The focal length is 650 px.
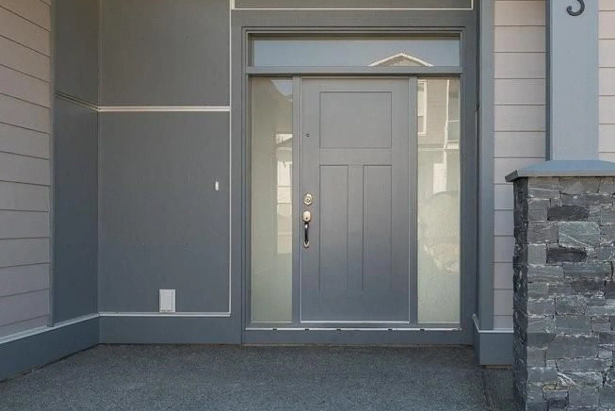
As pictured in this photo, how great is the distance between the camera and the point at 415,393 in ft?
11.6

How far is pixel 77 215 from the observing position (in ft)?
15.8

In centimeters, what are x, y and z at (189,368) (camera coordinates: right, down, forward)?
(-74, 105, 424)

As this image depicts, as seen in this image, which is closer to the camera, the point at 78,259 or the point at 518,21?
the point at 518,21

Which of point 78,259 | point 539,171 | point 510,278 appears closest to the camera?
point 539,171

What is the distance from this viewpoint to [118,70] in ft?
16.8

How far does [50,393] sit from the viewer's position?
12.2 ft

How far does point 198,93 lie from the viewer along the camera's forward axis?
5.01m

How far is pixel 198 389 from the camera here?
3743mm

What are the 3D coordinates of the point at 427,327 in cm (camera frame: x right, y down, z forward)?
(92, 92, 481)

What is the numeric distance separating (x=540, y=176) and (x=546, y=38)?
2.41 feet

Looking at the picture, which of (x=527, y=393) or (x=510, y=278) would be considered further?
(x=510, y=278)

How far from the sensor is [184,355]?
4.63 meters

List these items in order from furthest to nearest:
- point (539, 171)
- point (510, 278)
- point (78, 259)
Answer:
point (78, 259) > point (510, 278) > point (539, 171)

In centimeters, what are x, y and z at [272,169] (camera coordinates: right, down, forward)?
(-25, -27, 507)

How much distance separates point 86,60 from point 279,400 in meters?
2.94

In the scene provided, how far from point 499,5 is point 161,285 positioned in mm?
3109

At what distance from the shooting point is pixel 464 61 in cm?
477

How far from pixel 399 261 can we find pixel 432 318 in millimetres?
500

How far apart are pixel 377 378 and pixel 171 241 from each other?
6.53 feet

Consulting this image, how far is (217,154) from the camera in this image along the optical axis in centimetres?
499

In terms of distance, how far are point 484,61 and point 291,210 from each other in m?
1.84

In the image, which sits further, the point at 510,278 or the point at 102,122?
the point at 102,122
